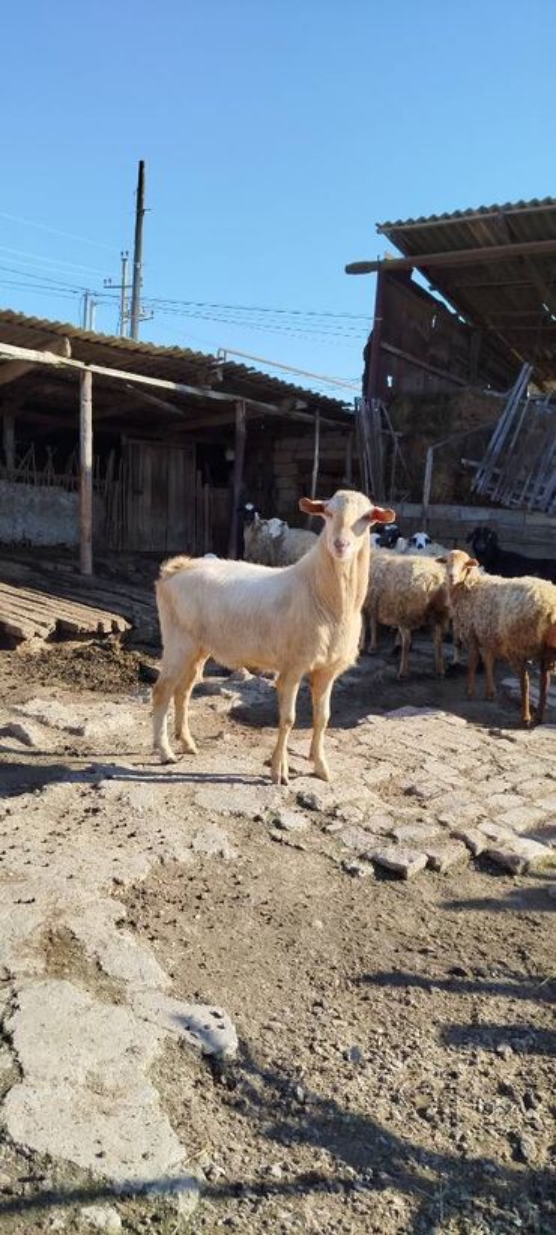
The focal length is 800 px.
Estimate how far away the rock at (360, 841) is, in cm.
460.5
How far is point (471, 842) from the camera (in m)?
4.727
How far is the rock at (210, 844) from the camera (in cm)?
432.4
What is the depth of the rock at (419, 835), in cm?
474.6
